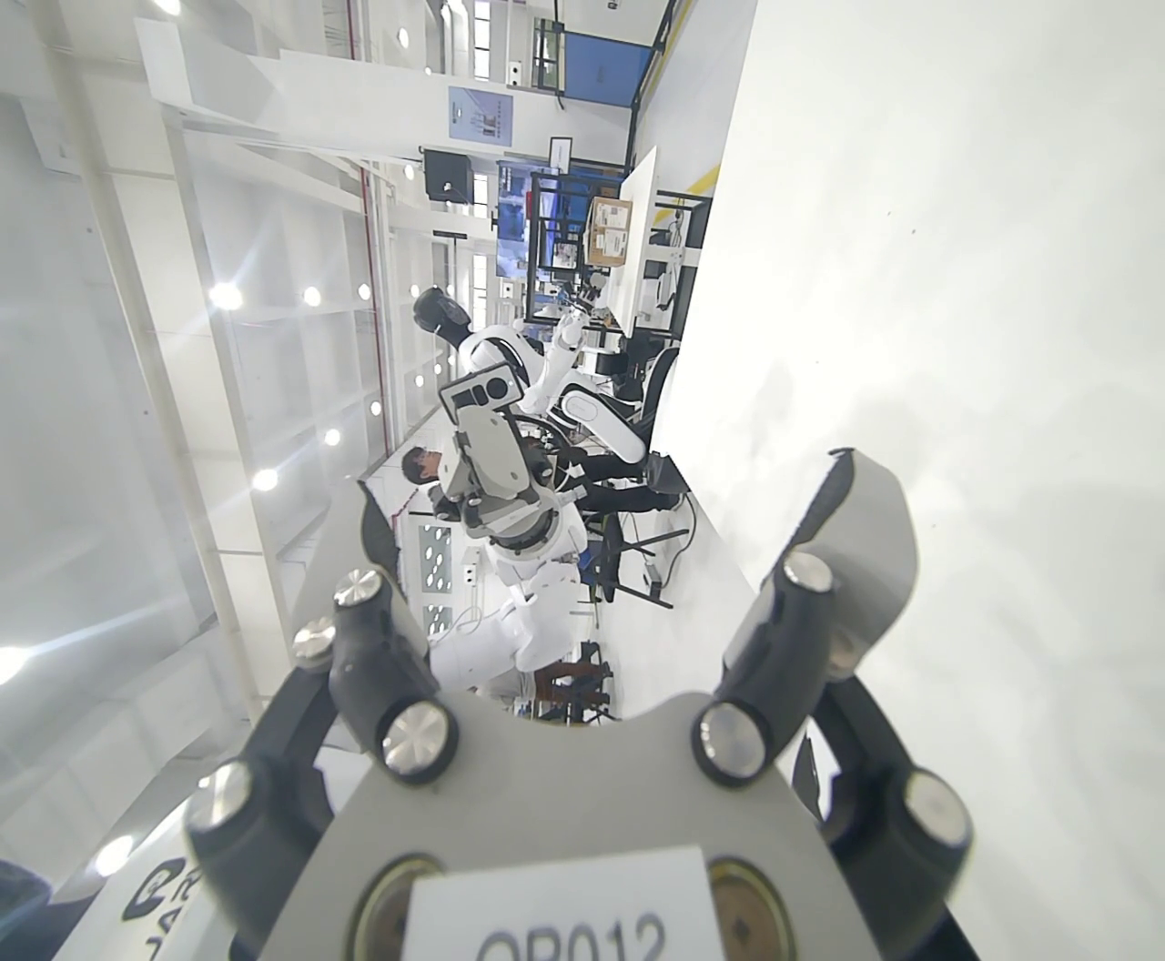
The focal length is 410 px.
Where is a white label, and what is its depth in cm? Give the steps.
Position in the image: (644, 905)
Edge pixels: (410, 903), (712, 903)
Span in the image = 712 - 410 = 302 px
Physical span ~ 3.2 cm
Distance = focal length * physical span / span in the image = 410 * 3.2 / 302 = 4.3 cm
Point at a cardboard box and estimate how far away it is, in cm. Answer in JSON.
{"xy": [608, 218], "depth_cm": 162.0}
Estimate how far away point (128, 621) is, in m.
3.923
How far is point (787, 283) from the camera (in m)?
0.345
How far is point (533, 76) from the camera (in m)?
4.602
